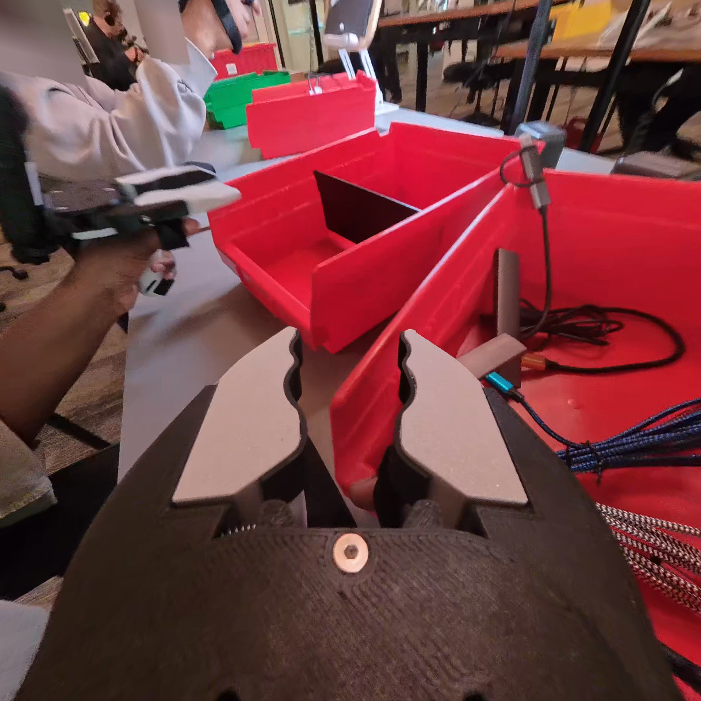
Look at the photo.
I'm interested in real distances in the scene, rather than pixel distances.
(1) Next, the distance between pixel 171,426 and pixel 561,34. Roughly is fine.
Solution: Close to 2.39 m.
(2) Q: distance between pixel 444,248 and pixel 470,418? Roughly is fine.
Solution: The distance is about 0.23 m.
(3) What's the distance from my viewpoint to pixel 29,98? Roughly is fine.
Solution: The depth is 0.48 m.
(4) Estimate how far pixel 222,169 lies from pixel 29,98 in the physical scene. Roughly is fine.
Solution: The distance is about 0.30 m.
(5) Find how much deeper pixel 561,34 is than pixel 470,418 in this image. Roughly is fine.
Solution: Around 1.39 m, I think.
